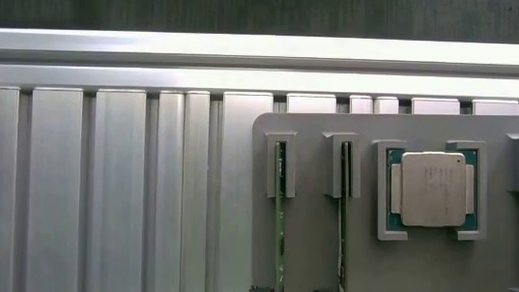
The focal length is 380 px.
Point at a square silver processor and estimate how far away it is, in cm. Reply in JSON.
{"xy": [433, 187], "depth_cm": 21.9}
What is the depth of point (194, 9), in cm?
107.7
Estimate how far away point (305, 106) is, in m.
0.239
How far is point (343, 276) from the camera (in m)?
0.211
